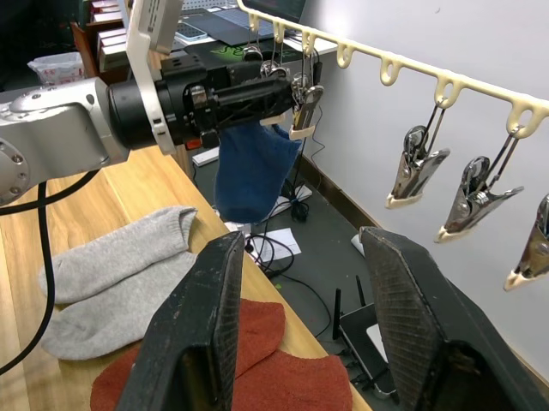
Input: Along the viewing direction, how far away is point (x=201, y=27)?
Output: Roughly 1038 mm
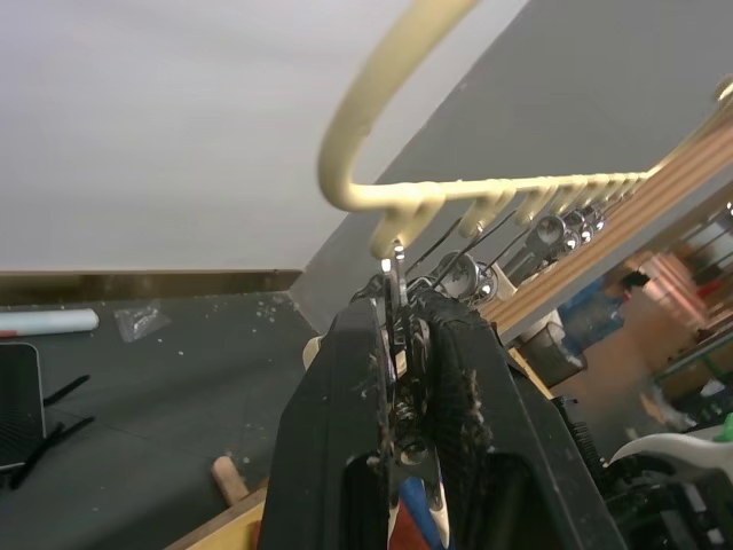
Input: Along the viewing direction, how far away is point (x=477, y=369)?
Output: Roughly 68 mm
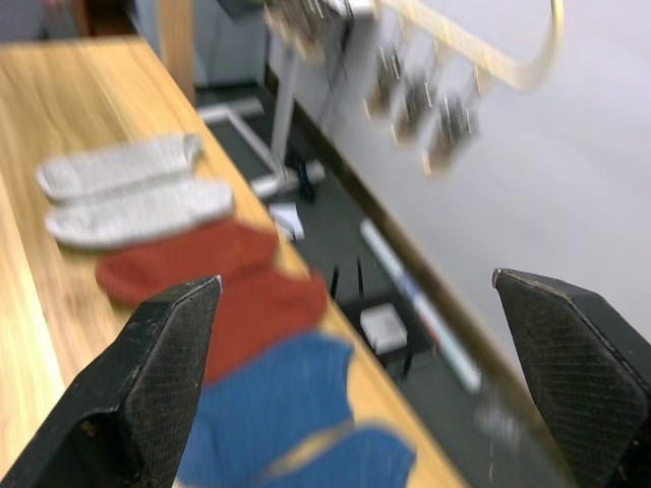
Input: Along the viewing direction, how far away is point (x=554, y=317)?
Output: Roughly 78 mm
